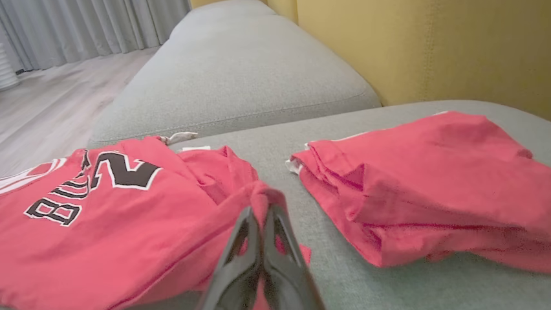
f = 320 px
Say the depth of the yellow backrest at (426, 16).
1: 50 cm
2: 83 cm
1: 50 cm
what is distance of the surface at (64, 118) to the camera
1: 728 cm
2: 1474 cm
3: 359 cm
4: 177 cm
4: 177 cm
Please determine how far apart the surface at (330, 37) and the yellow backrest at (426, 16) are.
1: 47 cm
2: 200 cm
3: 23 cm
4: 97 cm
1: 47 cm
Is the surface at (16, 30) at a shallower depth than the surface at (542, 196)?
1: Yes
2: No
2: No
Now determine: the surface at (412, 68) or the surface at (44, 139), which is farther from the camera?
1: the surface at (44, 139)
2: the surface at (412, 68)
1: the surface at (44, 139)
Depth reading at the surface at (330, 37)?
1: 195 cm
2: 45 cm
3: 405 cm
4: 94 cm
4: 94 cm
